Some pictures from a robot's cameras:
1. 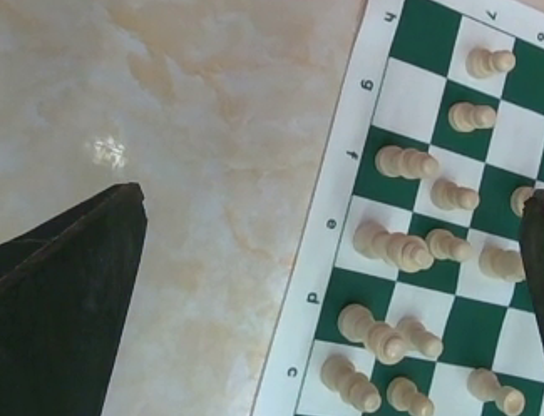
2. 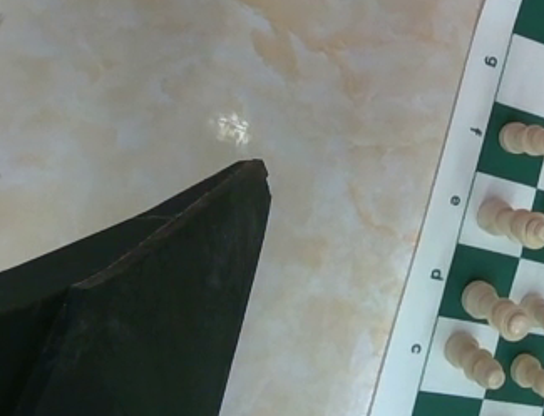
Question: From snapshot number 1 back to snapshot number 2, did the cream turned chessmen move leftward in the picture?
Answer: no

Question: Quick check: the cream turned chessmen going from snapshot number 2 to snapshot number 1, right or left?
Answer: left

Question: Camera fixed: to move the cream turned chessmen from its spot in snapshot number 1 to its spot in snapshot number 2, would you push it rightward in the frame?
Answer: yes

